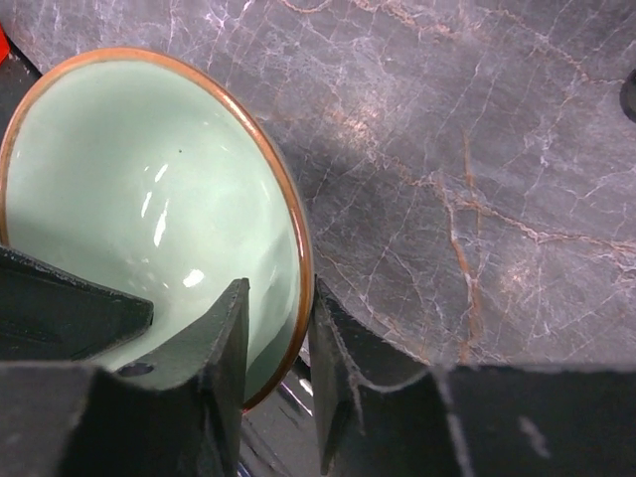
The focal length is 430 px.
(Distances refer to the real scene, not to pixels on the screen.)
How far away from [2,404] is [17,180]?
0.469ft

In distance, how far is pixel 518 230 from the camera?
0.545ft

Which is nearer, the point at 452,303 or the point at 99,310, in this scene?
the point at 99,310

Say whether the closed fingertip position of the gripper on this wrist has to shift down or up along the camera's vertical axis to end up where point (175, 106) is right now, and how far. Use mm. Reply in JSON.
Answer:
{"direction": "up", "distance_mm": 59}

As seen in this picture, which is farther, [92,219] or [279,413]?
[279,413]

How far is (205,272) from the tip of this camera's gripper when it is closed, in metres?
0.033

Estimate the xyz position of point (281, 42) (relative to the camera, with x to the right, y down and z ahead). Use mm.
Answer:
(-16, -88, 191)

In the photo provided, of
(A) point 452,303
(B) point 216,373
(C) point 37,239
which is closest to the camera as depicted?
(B) point 216,373

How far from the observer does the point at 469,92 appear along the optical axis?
6.62 inches

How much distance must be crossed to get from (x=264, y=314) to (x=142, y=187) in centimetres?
6.8

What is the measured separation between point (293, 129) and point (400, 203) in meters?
0.058

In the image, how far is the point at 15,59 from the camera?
245mm

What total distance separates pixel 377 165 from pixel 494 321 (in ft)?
0.252

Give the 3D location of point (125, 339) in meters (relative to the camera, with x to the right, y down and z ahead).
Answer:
(-0.074, 0.039, 0.158)

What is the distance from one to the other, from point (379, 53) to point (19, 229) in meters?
0.155

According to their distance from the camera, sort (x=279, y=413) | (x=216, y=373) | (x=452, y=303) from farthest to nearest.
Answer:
1. (x=279, y=413)
2. (x=452, y=303)
3. (x=216, y=373)

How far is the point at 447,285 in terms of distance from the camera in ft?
0.576

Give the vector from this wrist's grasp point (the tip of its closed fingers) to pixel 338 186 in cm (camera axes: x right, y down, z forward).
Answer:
(2.2, -4.0, 3.8)

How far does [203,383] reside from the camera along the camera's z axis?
6.5cm

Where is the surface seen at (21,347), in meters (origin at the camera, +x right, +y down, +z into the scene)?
(-0.099, 0.036, 0.134)

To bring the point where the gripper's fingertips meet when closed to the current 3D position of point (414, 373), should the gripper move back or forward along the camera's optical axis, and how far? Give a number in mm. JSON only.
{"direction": "back", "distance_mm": 77}

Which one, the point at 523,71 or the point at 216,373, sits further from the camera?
the point at 523,71

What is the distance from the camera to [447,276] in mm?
175

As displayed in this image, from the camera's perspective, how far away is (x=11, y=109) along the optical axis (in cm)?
24.8

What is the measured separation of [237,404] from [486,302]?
0.109 m

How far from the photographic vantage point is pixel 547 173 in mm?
162

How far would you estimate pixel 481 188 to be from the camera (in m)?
0.169
